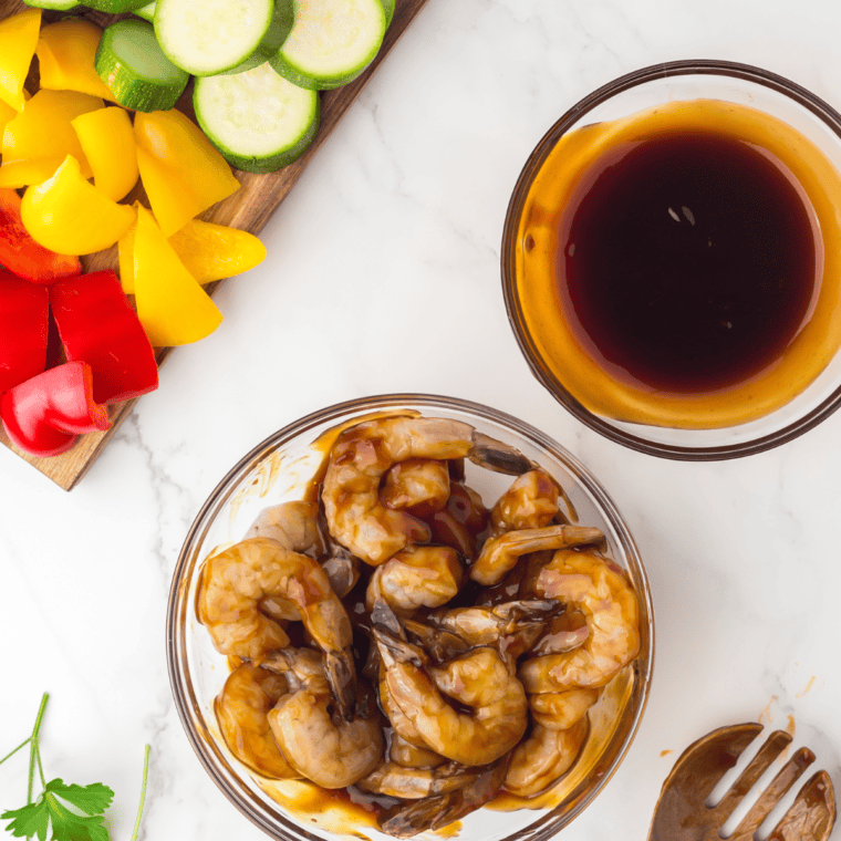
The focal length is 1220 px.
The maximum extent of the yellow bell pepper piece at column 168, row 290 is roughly 0.05m.
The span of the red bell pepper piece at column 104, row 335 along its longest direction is 0.05m.
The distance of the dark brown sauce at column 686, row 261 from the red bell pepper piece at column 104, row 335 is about 0.21m.
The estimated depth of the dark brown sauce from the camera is 0.42m.
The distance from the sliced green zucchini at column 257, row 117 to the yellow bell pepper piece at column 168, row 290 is 0.07m.
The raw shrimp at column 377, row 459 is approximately 0.06m in width.
